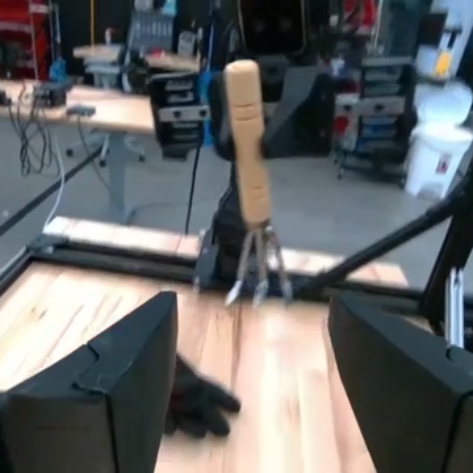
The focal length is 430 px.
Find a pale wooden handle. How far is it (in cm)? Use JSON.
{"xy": [242, 71], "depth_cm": 21.5}
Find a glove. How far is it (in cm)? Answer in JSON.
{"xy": [201, 400], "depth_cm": 50.2}
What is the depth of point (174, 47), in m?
4.636
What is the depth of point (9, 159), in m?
3.606
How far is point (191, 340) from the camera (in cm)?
64.6
